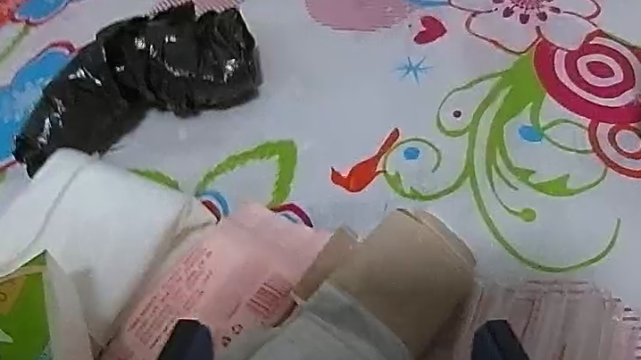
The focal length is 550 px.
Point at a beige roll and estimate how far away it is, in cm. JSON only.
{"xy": [399, 278], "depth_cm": 13.5}
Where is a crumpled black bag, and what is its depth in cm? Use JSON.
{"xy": [147, 86], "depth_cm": 19.6}
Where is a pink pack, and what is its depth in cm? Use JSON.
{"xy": [212, 286], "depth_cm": 14.8}
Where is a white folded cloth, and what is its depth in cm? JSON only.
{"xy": [86, 207], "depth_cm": 15.6}
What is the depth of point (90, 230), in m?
0.150
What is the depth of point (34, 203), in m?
0.159
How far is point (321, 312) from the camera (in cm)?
12.9
